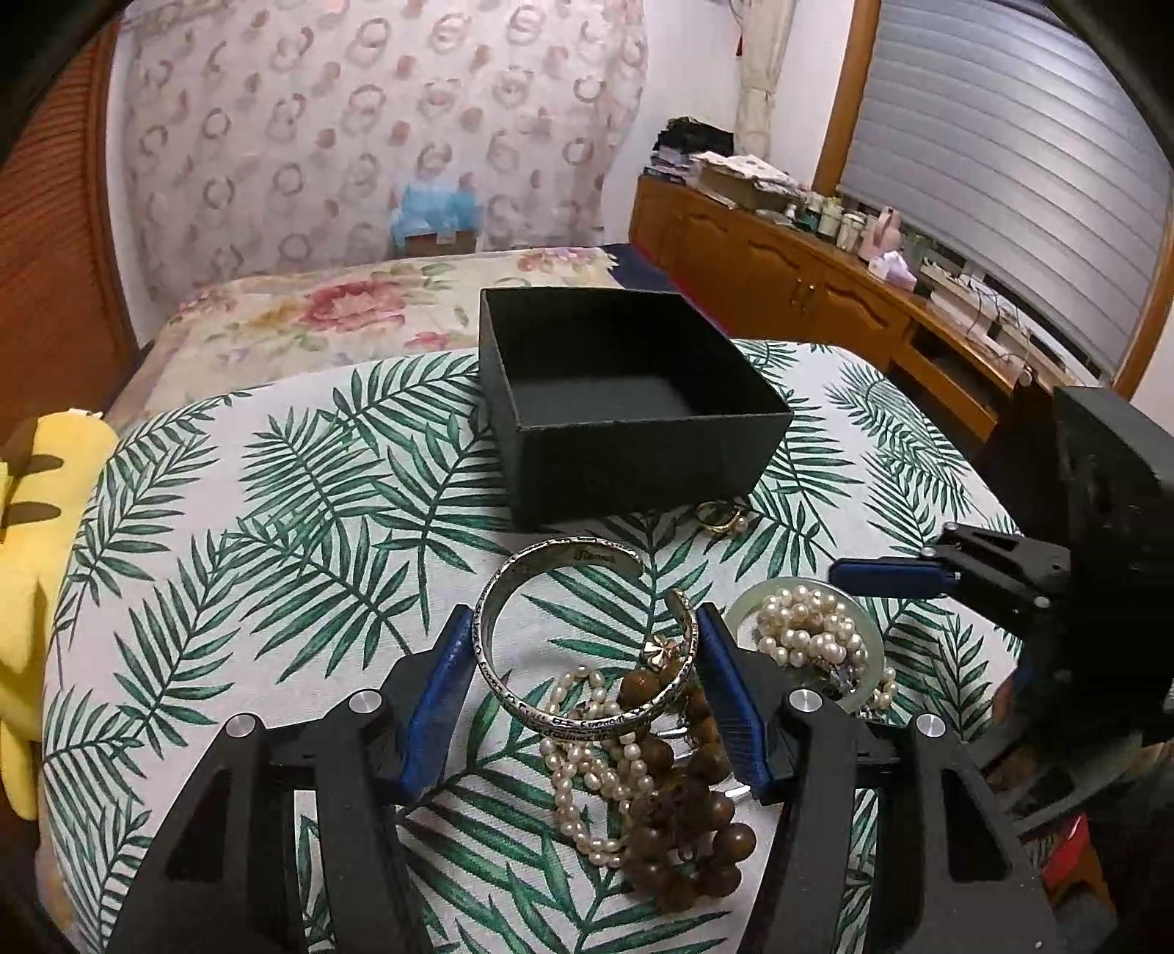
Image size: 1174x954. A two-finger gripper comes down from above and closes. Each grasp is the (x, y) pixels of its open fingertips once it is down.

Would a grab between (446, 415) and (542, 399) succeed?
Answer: Yes

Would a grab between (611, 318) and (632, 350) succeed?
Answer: Yes

